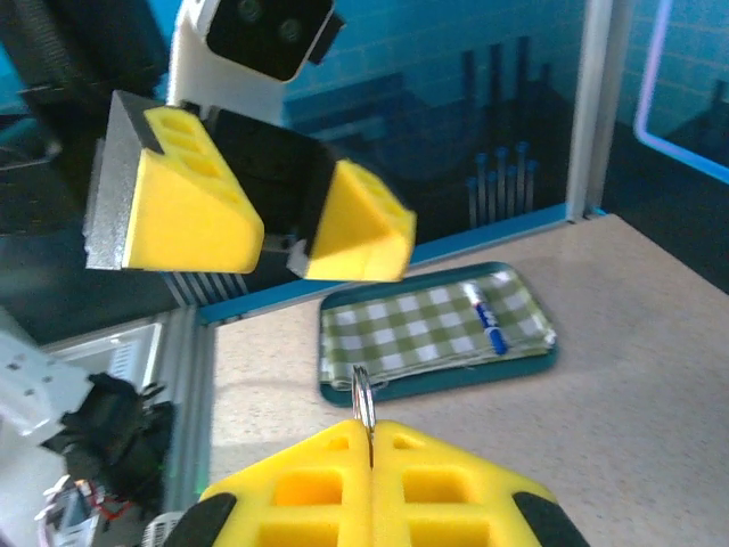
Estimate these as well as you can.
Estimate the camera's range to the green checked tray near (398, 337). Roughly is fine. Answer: about 624 mm
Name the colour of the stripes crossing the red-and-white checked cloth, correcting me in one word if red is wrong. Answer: Green
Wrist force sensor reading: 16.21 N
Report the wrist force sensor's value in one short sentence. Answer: The wrist force sensor reads 16.21 N.
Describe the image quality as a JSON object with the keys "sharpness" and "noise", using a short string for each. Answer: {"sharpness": "somewhat soft", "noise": "grainy"}
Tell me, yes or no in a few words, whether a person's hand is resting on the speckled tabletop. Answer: No, no hand there.
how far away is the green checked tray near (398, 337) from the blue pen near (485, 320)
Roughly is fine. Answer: about 122 mm
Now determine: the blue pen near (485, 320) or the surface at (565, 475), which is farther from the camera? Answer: the blue pen near (485, 320)
